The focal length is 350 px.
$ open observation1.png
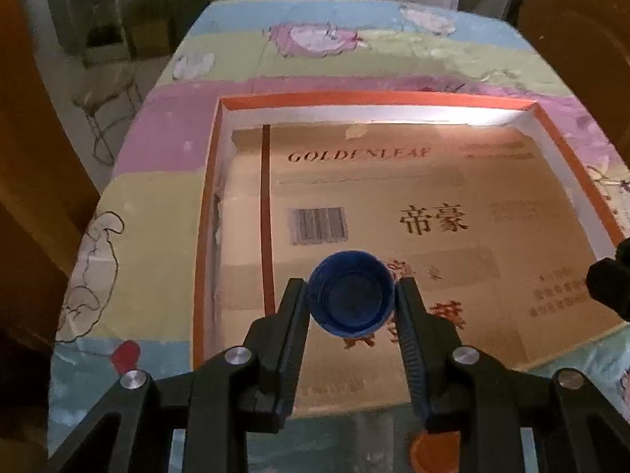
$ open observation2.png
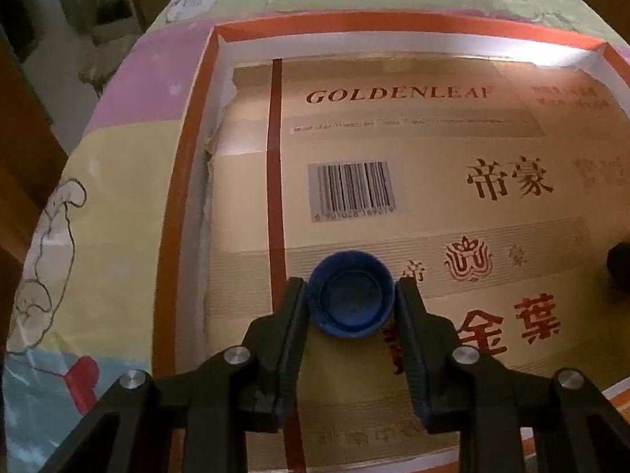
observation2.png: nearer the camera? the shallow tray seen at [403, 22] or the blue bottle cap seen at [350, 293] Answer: The blue bottle cap is nearer the lens.
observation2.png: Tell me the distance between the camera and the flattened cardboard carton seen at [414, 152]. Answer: That's 16.5 centimeters.
